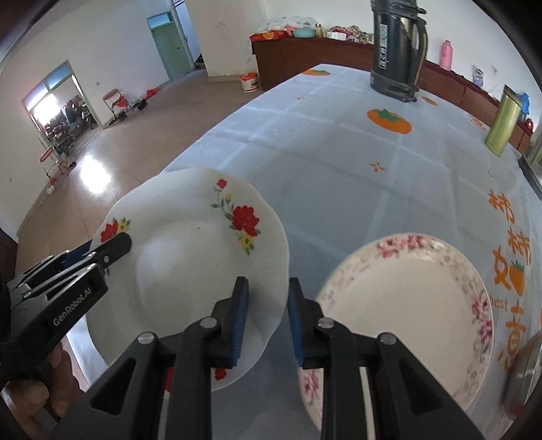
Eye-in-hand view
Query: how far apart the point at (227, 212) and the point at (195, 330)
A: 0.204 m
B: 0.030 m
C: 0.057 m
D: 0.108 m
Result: D: 0.108 m
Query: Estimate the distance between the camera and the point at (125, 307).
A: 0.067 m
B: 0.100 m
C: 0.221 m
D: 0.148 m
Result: D: 0.148 m
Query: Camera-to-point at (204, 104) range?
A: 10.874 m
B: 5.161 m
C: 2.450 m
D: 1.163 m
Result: C: 2.450 m
